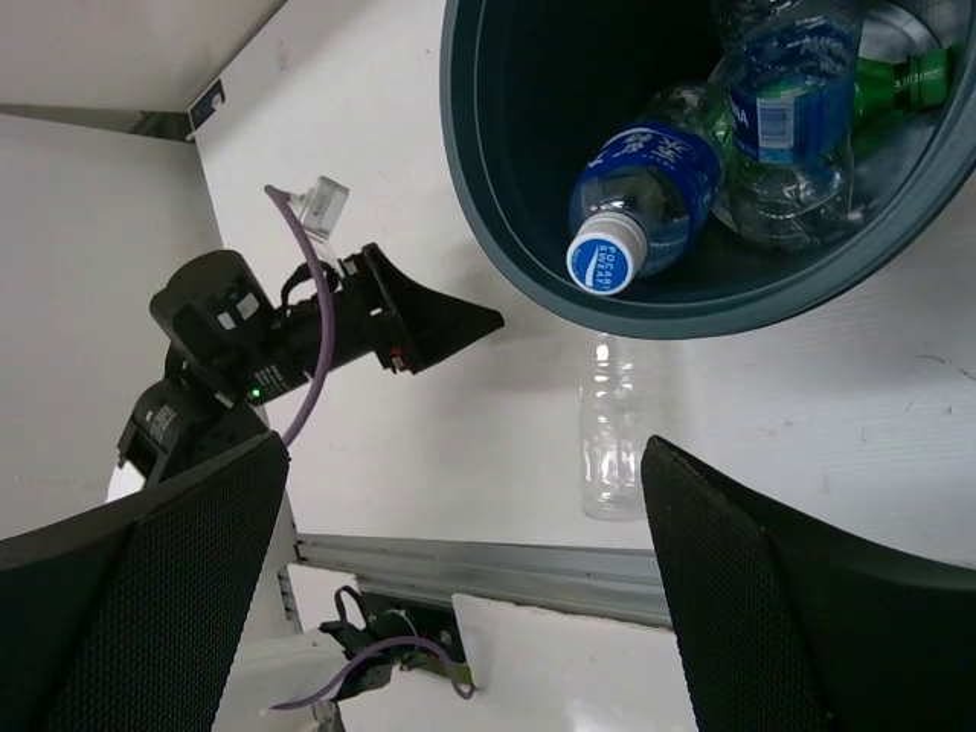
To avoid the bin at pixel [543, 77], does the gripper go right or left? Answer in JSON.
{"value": "left"}
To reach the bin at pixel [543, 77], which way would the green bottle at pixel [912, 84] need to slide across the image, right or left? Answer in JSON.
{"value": "left"}
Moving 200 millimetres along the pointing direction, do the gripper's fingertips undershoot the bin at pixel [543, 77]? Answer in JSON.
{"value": true}
